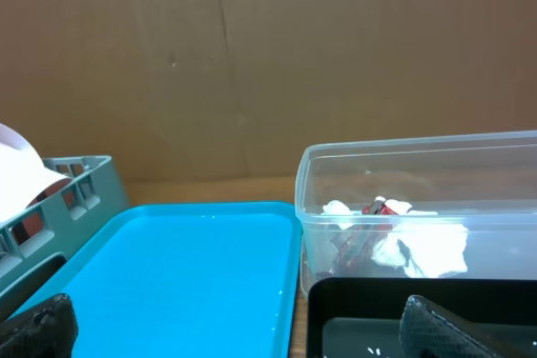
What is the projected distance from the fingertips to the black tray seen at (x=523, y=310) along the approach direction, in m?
Looks like 0.138 m.
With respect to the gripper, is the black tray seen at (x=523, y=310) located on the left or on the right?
Right!
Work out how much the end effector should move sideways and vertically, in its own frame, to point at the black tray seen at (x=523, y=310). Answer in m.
The gripper should go 0.232 m to the right and 0.132 m down.
